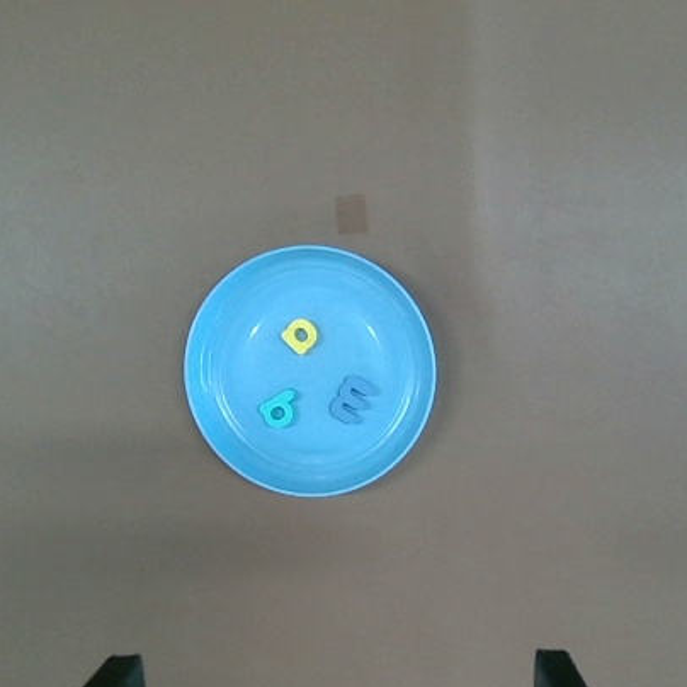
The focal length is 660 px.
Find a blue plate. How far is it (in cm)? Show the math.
Position in the image: (308, 364)
Edge pixels: (184, 371), (436, 371)
Apparent size = 436 − 184 = 252 px
Actual size ≈ 19.9 cm
Depth = focal length × actual size / apparent size = 660 × 19.9 / 252 = 52.1 cm
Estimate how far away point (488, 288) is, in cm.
53.1
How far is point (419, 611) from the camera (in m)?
0.569
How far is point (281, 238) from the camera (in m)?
0.528
